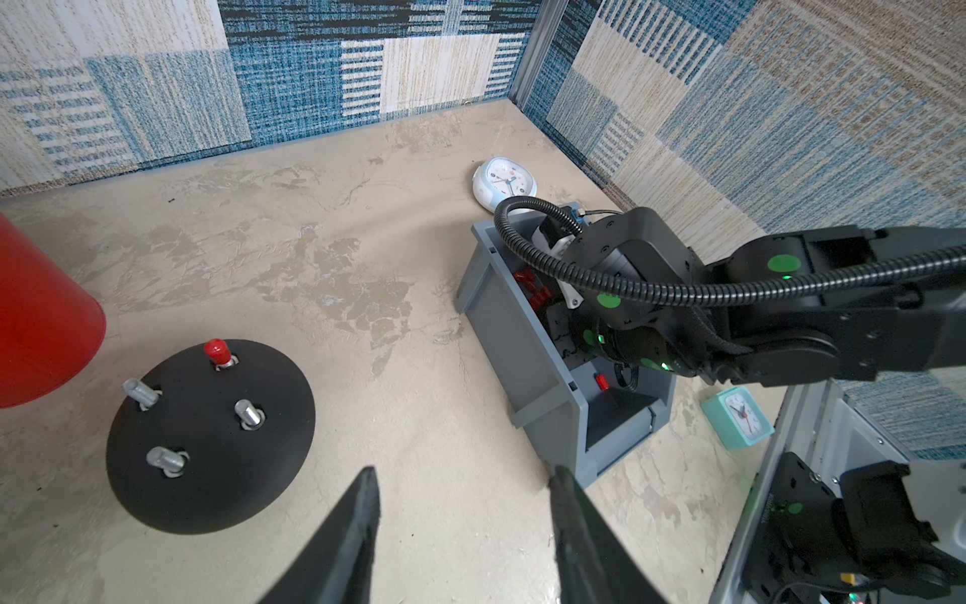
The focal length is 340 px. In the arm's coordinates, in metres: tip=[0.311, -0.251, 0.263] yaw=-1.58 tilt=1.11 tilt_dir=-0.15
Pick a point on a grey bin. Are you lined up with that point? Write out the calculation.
Grey bin: at (558, 420)
Going straight down, the gripper lands at: (390, 531)
Offset right in the image ~ 0.132 m
Offset up in the image ~ 0.076 m
Image right, in the arm's axes = (cos(yaw), sin(yaw)) = (cos(-1.58), sin(-1.58)) = (-0.009, -1.000)
Image up, in the arm's axes = (-sin(yaw), cos(yaw)) = (1.000, -0.009)
Move = offset right * image right + offset up * image up = 0.132 * (-0.009, -1.000) + 0.076 * (1.000, -0.009) = (0.075, -0.133) m
New position = tip + move = (0.311, -0.251) + (0.075, -0.133) = (0.386, -0.384) m
Length of the move = sqrt(0.075**2 + (-0.133)**2) = 0.153 m
Lined up (within 0.02 m)? 0.153 >= 0.02, so no
